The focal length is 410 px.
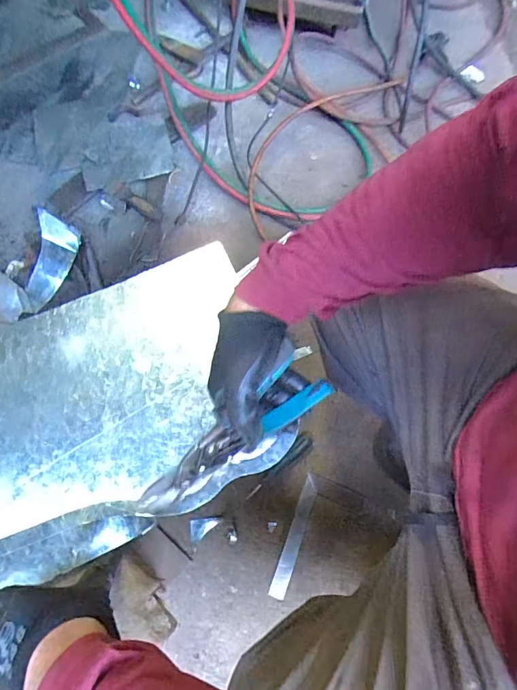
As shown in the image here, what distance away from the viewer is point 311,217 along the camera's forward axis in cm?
91.9

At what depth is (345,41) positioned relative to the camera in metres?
1.120

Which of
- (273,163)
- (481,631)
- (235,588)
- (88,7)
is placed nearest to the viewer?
(481,631)

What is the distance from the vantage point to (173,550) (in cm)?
69.1

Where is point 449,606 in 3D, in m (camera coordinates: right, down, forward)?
(0.165, 0.226, 0.351)

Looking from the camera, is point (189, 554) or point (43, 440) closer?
point (43, 440)

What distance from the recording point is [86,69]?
1025mm

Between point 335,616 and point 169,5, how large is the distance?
4.690 feet

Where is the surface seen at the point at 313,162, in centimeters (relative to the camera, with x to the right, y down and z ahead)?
(13.8, -46.0, 102.4)

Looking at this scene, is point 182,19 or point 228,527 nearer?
point 228,527

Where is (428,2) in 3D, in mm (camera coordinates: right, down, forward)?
(499, -1004, 1187)

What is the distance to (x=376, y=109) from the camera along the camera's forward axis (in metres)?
1.072

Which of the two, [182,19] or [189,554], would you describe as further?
[182,19]

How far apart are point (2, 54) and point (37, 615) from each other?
1332 millimetres

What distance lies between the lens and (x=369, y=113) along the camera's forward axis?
1069mm

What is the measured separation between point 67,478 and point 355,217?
0.413 m

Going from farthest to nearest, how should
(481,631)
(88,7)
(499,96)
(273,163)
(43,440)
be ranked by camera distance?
(88,7)
(273,163)
(43,440)
(481,631)
(499,96)

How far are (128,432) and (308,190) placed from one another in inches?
29.80

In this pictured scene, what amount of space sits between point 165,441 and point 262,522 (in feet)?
1.108

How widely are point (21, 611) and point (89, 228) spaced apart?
76.5 centimetres

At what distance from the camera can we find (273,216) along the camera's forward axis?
36.91 inches

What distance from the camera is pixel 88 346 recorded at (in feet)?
1.682

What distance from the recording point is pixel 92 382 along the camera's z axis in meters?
0.495
